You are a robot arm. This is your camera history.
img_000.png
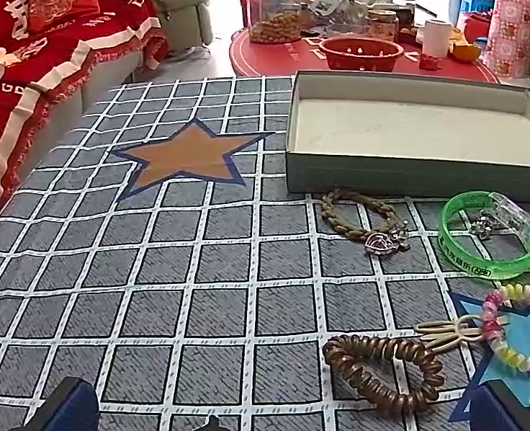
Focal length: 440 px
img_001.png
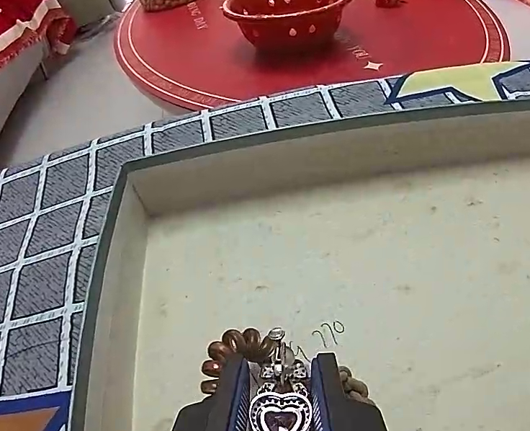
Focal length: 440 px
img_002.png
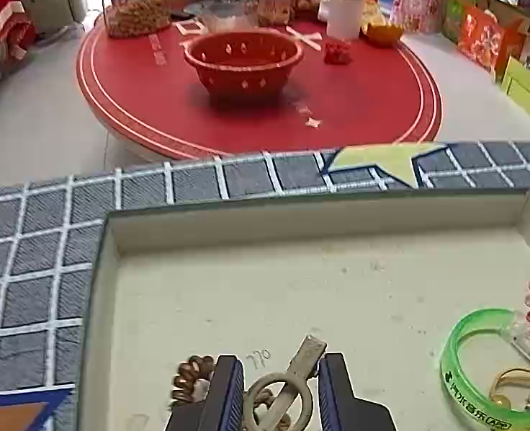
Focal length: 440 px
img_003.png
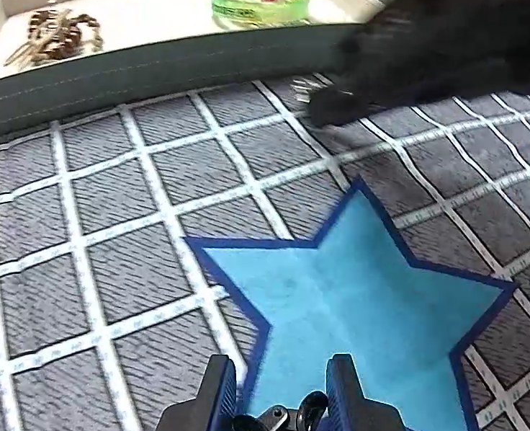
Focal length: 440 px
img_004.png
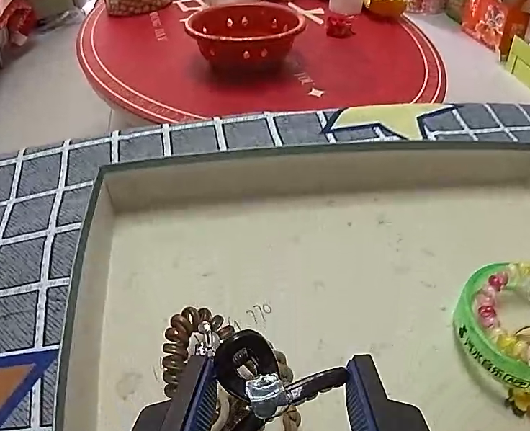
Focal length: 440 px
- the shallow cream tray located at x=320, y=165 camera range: 25.9 cm
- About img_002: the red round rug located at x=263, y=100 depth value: 66.1 cm
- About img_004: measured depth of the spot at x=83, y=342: 17.9 cm
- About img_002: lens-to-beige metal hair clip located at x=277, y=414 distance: 11.6 cm
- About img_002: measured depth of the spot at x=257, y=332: 23.1 cm
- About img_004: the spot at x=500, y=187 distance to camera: 28.1 cm
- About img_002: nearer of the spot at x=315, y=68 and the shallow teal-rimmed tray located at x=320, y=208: The shallow teal-rimmed tray located at x=320, y=208
